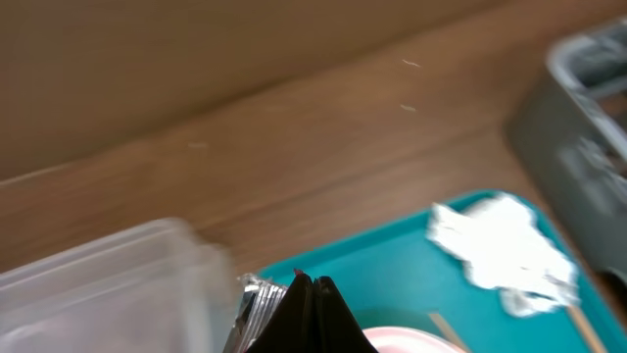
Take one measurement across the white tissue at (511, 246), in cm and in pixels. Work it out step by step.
Real span ≈ 7.2 cm
Endpoints: (474, 284), (534, 225)
Span in pixels = √((534 - 474)² + (284 - 225)²) = 84 px
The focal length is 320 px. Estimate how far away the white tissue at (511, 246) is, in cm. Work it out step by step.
Depth = focal length · real span / span in pixels = 320 · 7.2 / 84 = 27.4 cm
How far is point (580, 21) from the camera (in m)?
0.380
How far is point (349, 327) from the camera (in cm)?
6.3
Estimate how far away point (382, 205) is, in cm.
34.3
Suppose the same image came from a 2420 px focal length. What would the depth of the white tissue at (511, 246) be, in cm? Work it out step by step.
Depth = focal length · real span / span in pixels = 2420 · 7.2 / 84 = 207.4 cm
